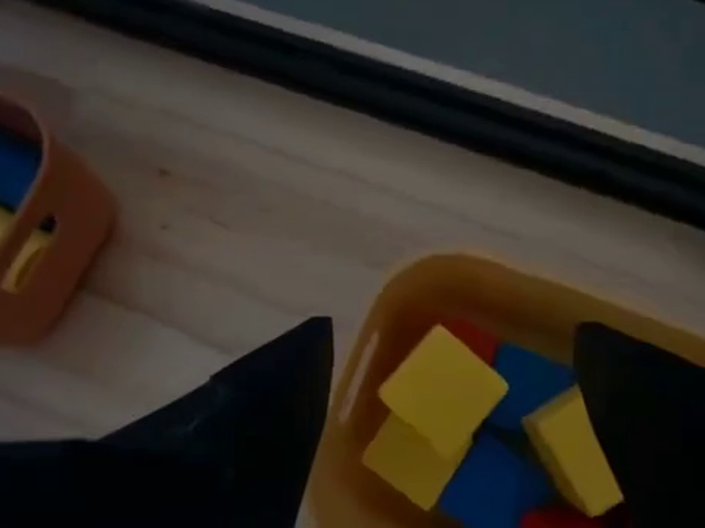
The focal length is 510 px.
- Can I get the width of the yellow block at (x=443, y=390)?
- 3.0 centimetres
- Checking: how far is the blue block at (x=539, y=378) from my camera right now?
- 18.6 centimetres
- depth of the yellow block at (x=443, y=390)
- 16.0 centimetres
